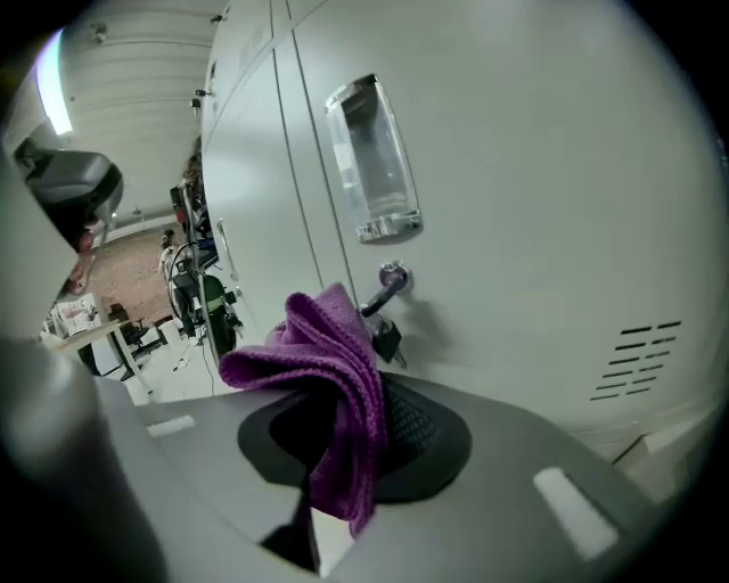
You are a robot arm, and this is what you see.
Q1. closer to camera: point [332, 226] or point [265, 392]?
Options: point [265, 392] | point [332, 226]
A1. point [265, 392]

Q2. Find the distance between point [499, 302] and the camera.
Options: 21 cm | 34 cm | 8 cm | 13 cm
A2. 8 cm

Q3. I'm trying to tell which is farther from the camera, point [296, 309] or point [257, 386].
Options: point [257, 386] | point [296, 309]
A3. point [296, 309]

Q4. Camera-to-point [350, 243] range?
Options: 12 cm | 22 cm
A4. 12 cm

Q5. Can you estimate how far point [499, 302] is from point [265, 392]?
Options: 13 cm | 7 cm
A5. 13 cm

Q6. What depth does the camera see point [337, 285] at?
Options: 6 cm | 12 cm
A6. 12 cm

Q7. Give an estimate of the distance between point [257, 386] and point [332, 226].
Options: 11 cm | 46 cm | 5 cm | 23 cm
A7. 11 cm

